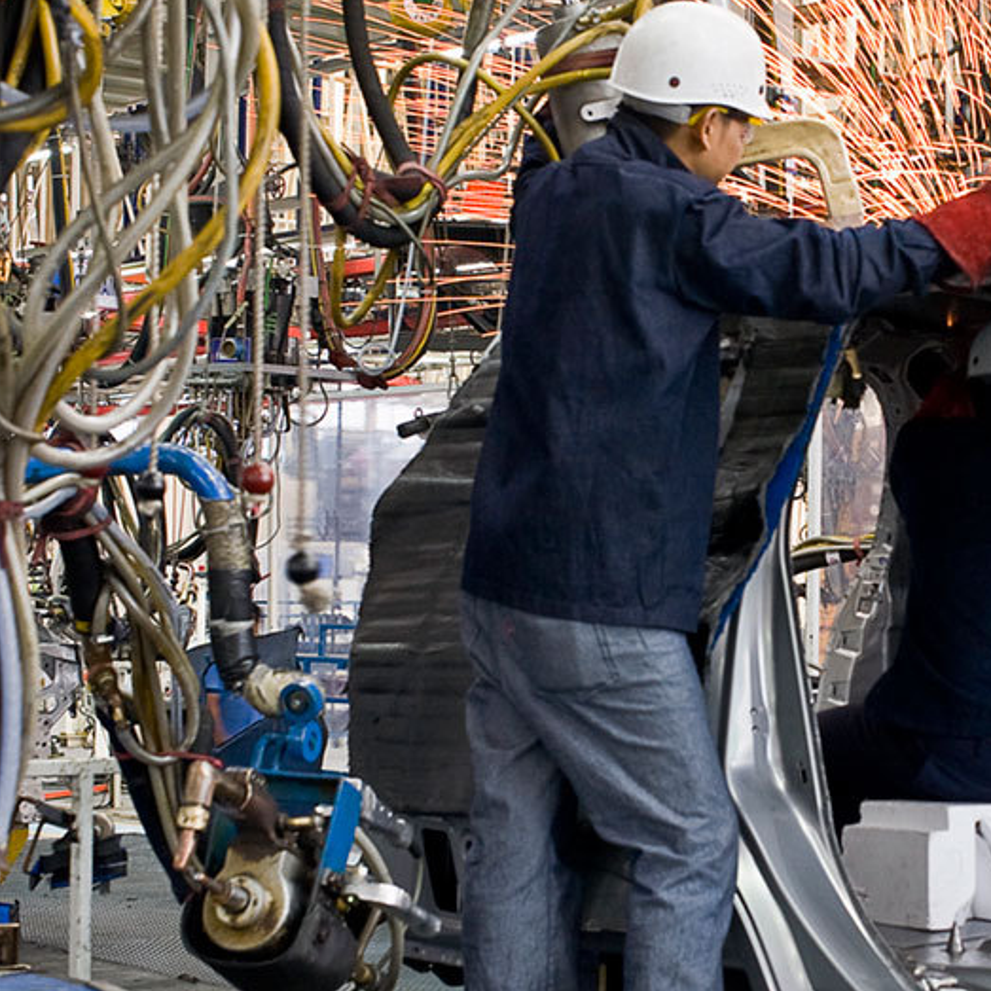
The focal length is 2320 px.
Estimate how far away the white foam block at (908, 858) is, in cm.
413.3
